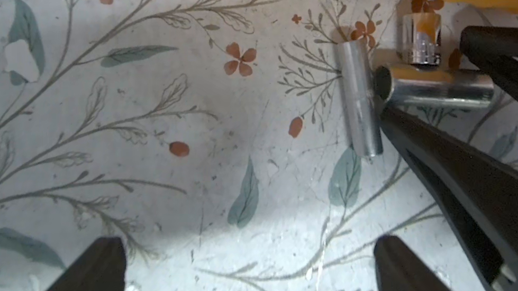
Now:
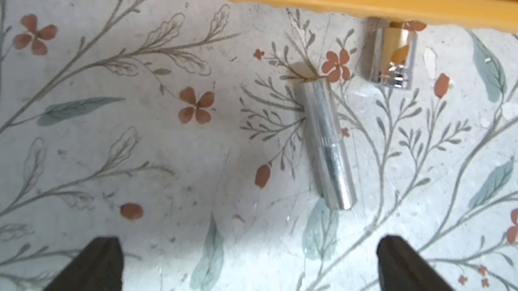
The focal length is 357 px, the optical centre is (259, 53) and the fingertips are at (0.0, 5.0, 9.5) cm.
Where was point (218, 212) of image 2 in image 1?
[255, 156]
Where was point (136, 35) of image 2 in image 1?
out of view
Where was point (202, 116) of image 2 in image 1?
[245, 69]
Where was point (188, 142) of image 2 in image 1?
[231, 91]
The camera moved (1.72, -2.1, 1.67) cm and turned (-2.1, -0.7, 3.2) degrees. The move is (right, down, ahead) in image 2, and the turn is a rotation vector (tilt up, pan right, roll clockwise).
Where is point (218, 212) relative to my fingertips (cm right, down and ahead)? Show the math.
Same point in image 1: (255, 156)
Lens distortion: small
Without the rotation = (255, 156) rotated by (2.1, 0.7, -3.2) degrees = (265, 142)
Disparity in y = 142 - 212 = -70 px
Pixels from centre = 142 - 53 = 89 px
Depth = (focal length * move down - pixels from centre * move ahead) / disparity = (357 * (-2.1) - 89 * 1.67) / (-70) = (-749.7 - 148.63) / (-70) = -898.33 / (-70) = 12.8 cm
Right of the camera: about -1.4 cm
Down from the camera: about 5.3 cm
Offset = (right, down, depth) - fingertips = (-1.4, 5.3, 12.8) - (0.0, 5.0, 9.5) = (-1.4, 0.3, 3.3) cm
If I closed now, would that point be between the fingertips? no
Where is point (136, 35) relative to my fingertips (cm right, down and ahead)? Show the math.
Same point in image 1: out of view, so can't triangulate
Estimated depth: about 13.2 cm
Right of the camera = (x - centre x) * depth / focal length = (136 - 259) * 13.2 / 357 = -4.5 cm
Down from the camera = (y - centre y) * depth / focal length = (35 - 53) * 13.2 / 357 = -0.7 cm
Offset = (right, down, depth) - fingertips = (-4.5, -0.7, 13.2) - (0.0, 5.0, 9.5) = (-4.5, -5.7, 3.7) cm
If I closed now, would that point be between the fingertips? no
